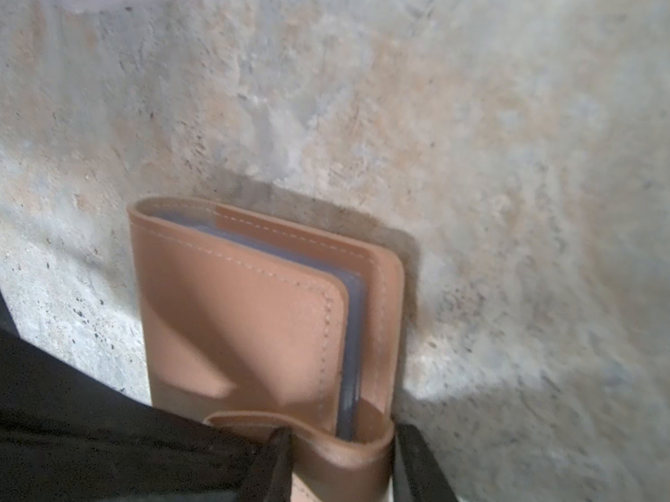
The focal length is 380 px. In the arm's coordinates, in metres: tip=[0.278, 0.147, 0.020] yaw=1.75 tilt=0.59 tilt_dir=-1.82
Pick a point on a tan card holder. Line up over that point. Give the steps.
Tan card holder: pixel (242, 313)
Spot straight below the gripper: (343, 443)
Offset right in the picture ≈ -0.035 m
Offset up in the picture ≈ 0.024 m
Picture right, in the arm's axes = (cos(yaw), sin(yaw)) = (cos(1.75), sin(1.75)) = (-0.178, 0.984)
Picture up, in the arm's axes = (-sin(yaw), cos(yaw)) = (-0.984, -0.178)
Move = offset right * picture right + offset up * picture up = -0.035 * (-0.178, 0.984) + 0.024 * (-0.984, -0.178) = (-0.017, -0.039) m
Goal = tip + move = (0.278, 0.147) + (-0.017, -0.039) = (0.261, 0.108) m
Distance to move = sqrt((-0.017)^2 + (-0.039)^2) = 0.043 m
Lined up before moving (within 0.02 m)? 0.043 >= 0.02, so no
